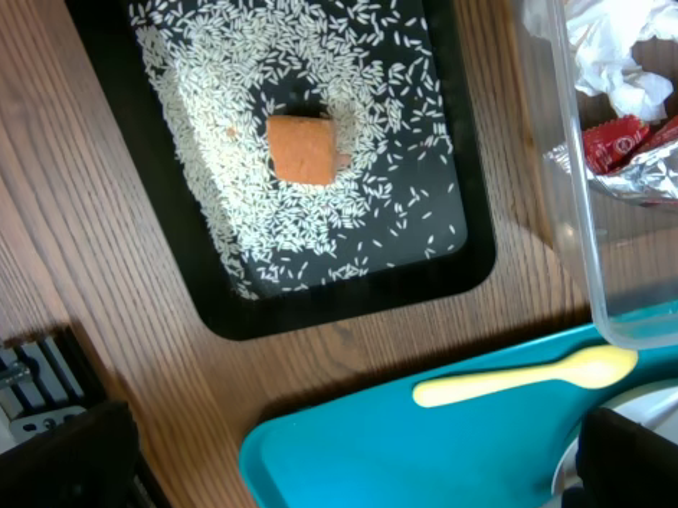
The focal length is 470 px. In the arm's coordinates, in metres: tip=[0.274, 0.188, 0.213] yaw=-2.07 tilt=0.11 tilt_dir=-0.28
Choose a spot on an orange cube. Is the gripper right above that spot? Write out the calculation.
Orange cube: at (301, 135)
Where the gripper would land: (366, 197)
Offset right in the image ≈ -0.037 m
Offset up in the image ≈ 0.040 m
Image right, in the arm's axes = (cos(yaw), sin(yaw)) = (cos(-2.07), sin(-2.07)) = (-0.479, -0.878)
Image up, in the arm's axes = (-sin(yaw), cos(yaw)) = (0.878, -0.479)
Move = offset right × image right + offset up × image up = -0.037 × (-0.479, -0.878) + 0.040 × (0.878, -0.479) = (0.053, 0.013) m
Target = tip + move = (0.274, 0.188) + (0.053, 0.013) = (0.327, 0.201) m
Distance to move = √(0.053² + 0.013²) = 0.055 m
Lined up (within 0.02 m)? 0.055 ≥ 0.02, so no
